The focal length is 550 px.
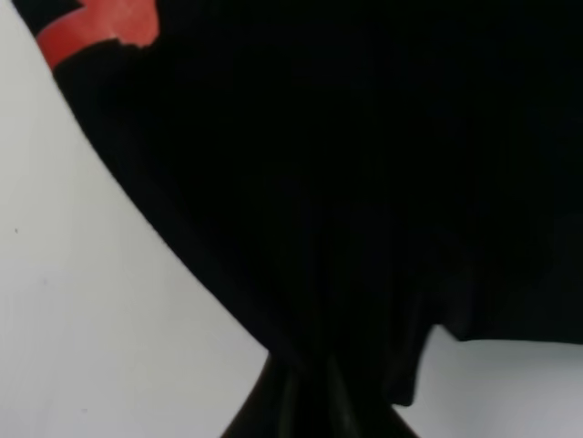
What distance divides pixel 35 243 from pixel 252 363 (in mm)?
117

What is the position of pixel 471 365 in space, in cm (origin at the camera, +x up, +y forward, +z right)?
(-6.1, 23.6, 7.8)

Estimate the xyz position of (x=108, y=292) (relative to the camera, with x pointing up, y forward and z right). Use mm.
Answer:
(-32, 258, -84)

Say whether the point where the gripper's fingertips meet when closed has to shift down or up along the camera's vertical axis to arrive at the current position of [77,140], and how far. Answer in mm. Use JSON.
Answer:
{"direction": "up", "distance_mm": 67}

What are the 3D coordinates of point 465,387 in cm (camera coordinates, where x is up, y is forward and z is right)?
(-7.1, 23.9, 7.6)

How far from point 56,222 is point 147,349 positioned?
0.073 m

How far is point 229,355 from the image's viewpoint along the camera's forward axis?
25.1 centimetres

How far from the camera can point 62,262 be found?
26.0 centimetres

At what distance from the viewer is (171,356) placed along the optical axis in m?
0.258

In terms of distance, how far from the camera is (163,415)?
0.266 m

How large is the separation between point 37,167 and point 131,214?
0.158 feet

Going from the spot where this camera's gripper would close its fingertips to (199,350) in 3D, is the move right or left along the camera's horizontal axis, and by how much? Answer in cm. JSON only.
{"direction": "left", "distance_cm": 4.6}

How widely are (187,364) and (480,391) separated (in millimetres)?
131

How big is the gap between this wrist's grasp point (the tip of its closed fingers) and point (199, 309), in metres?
0.137

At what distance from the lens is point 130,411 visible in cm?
26.9

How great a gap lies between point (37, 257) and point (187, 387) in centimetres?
9.4

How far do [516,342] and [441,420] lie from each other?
4.8 cm

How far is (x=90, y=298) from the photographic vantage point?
10.27 inches

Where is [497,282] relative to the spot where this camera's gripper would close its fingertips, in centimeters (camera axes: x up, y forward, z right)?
(0.7, 10.4, 8.0)

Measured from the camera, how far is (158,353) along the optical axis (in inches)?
10.20

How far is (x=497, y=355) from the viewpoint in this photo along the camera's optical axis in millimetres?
233

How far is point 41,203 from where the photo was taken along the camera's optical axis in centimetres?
25.5
